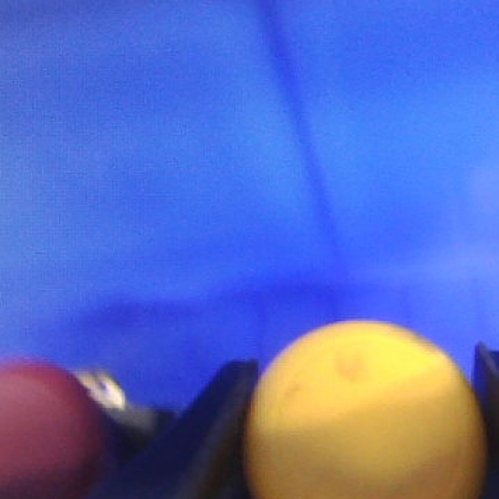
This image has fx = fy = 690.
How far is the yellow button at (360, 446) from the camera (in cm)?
9.8
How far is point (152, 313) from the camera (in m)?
0.212
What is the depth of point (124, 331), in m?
0.211
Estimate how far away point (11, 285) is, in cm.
19.5
